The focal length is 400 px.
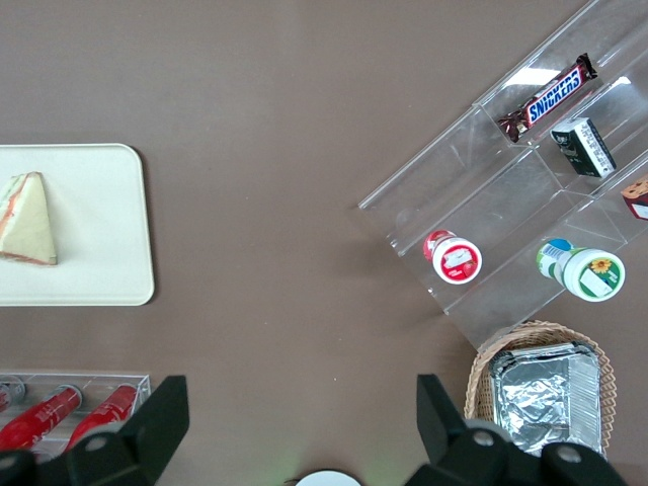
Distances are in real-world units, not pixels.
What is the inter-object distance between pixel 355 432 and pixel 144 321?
0.41 metres

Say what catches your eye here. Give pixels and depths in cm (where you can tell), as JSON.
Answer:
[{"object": "sandwich", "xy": [25, 218]}, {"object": "tray", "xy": [101, 222], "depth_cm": 63.5}]

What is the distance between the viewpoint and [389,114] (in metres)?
0.59

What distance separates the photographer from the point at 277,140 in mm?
600

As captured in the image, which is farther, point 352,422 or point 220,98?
point 352,422

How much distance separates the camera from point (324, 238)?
628 mm

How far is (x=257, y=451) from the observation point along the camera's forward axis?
0.71 meters

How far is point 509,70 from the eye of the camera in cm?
56.8

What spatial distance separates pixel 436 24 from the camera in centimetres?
55.9

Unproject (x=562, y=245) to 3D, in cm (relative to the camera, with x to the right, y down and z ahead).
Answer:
(25.1, 0.6, 43.7)

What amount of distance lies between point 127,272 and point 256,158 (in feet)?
0.92

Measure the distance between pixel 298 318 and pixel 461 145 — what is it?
1.208 feet

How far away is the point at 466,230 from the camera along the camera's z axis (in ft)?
2.02

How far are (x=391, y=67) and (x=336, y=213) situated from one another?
0.22 metres

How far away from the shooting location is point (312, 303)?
0.65 meters

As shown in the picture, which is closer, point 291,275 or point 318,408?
point 291,275

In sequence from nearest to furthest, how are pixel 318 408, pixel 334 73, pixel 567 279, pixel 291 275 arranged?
1. pixel 567 279
2. pixel 334 73
3. pixel 291 275
4. pixel 318 408

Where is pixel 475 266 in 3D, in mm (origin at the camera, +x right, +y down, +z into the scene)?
(153, 28, 425)
